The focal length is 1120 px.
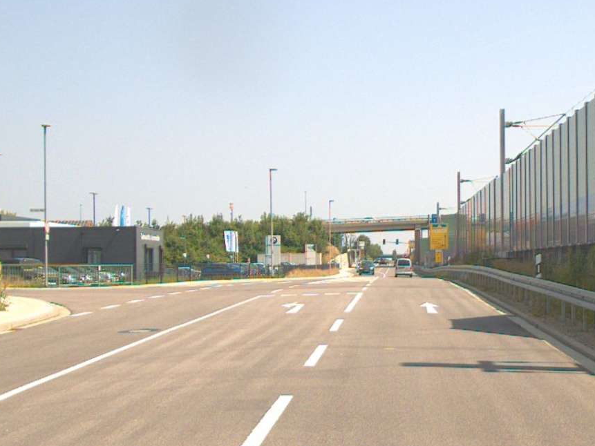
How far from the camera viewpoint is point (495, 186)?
73446 mm

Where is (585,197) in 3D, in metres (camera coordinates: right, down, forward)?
(9.83, -0.86, 37.43)

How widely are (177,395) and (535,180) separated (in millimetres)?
41336

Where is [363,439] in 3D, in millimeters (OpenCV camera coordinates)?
(532, 1679, 9024)

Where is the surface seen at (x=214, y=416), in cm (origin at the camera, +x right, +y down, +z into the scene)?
(-76, 172, 1047)

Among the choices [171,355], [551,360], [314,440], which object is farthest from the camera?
[171,355]

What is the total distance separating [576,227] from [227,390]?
29.0 meters

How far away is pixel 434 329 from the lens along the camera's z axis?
21.2 m

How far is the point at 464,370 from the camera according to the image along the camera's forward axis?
46.9 ft

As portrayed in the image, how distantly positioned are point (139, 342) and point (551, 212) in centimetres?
2886

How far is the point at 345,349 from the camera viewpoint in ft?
56.1

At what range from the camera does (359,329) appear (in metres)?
21.2

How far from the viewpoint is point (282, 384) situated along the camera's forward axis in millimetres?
12771

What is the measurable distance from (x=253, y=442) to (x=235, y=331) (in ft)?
42.1

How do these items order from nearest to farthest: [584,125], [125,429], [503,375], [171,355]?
[125,429] → [503,375] → [171,355] → [584,125]

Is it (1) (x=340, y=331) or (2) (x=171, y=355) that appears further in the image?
(1) (x=340, y=331)

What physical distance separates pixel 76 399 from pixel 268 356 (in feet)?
14.2

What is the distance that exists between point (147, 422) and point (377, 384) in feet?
11.1

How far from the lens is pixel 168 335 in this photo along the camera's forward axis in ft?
69.7

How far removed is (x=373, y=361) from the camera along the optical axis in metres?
15.2

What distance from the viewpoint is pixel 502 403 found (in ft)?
36.7

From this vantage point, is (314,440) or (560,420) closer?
(314,440)

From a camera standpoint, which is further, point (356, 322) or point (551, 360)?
point (356, 322)
